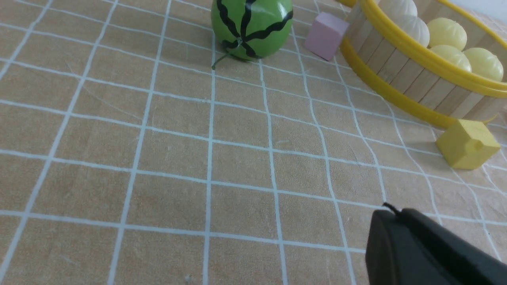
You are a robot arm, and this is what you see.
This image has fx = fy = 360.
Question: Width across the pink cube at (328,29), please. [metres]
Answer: approximately 0.037m

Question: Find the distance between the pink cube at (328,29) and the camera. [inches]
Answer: approximately 15.3in

